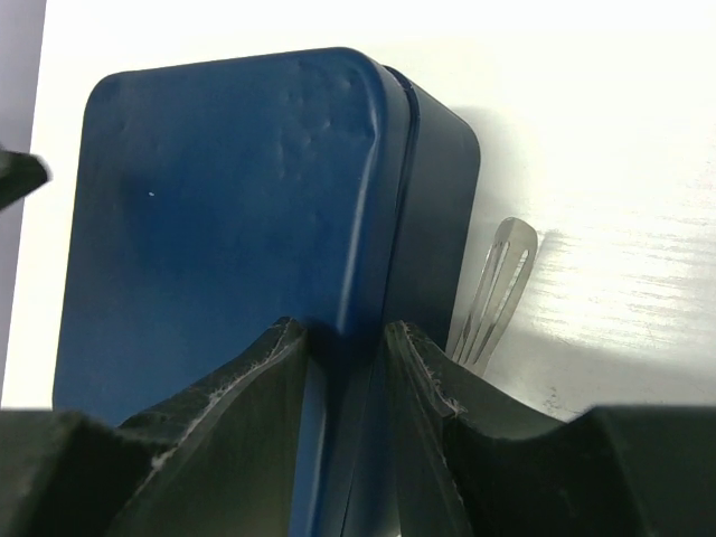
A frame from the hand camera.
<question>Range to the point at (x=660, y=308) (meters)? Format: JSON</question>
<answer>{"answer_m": 0.152}</answer>
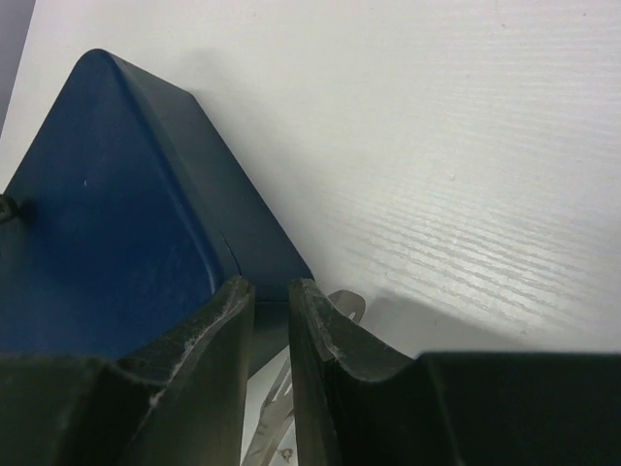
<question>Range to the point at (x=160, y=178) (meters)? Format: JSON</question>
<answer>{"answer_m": 0.172}</answer>
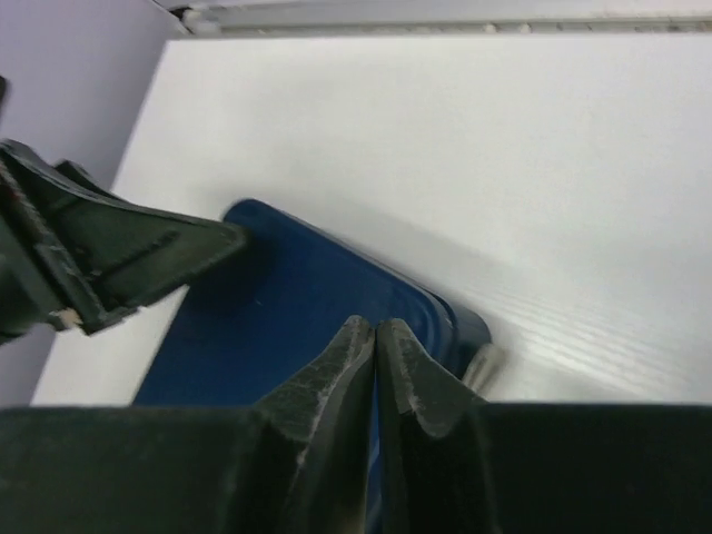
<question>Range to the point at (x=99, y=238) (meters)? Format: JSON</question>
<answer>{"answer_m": 0.250}</answer>
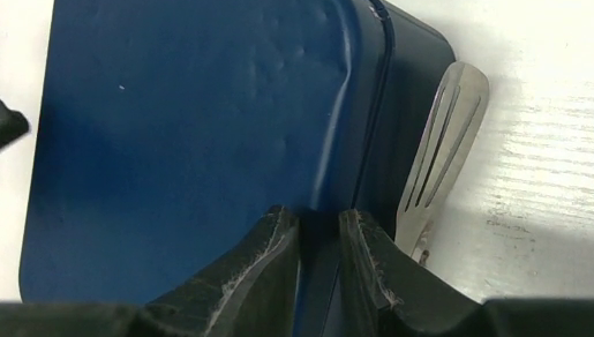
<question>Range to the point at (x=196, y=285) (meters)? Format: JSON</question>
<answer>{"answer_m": 0.087}</answer>
